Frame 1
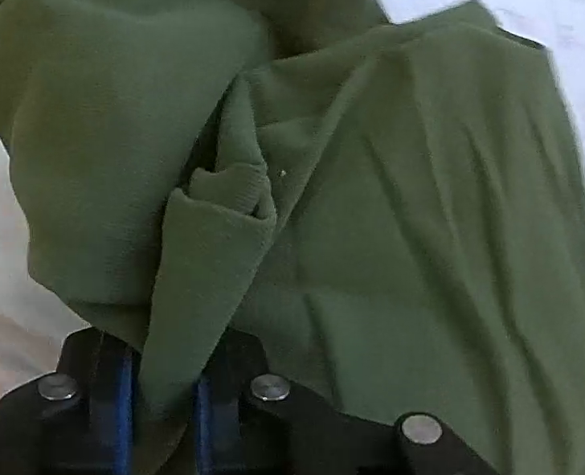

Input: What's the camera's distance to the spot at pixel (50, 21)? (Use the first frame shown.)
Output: 3.4 in
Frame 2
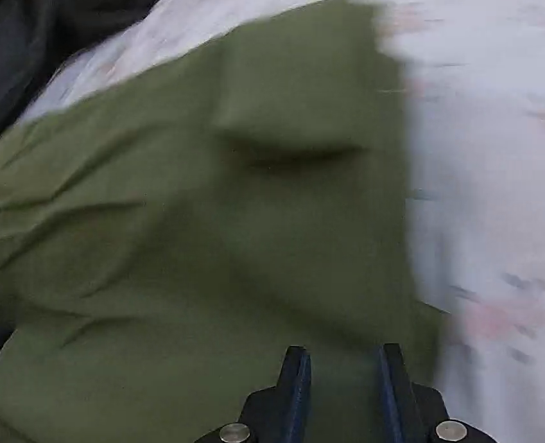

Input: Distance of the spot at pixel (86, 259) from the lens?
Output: 7.1 in
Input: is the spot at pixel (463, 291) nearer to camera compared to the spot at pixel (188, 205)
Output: Yes
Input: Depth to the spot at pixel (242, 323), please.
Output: 6.1 in
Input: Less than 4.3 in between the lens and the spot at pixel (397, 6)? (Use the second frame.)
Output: No
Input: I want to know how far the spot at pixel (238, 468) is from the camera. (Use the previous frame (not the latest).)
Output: 2.7 in
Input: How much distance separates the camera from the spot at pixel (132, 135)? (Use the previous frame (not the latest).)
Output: 3.6 in
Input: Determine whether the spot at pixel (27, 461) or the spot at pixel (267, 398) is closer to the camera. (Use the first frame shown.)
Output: The spot at pixel (27, 461)
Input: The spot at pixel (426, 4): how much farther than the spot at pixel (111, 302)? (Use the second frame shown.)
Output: 3.1 in
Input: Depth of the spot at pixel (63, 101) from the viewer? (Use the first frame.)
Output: 3.4 in
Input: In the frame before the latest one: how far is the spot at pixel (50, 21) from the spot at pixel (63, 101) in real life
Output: 0.7 in
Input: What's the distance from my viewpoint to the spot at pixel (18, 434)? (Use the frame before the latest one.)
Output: 2.4 in
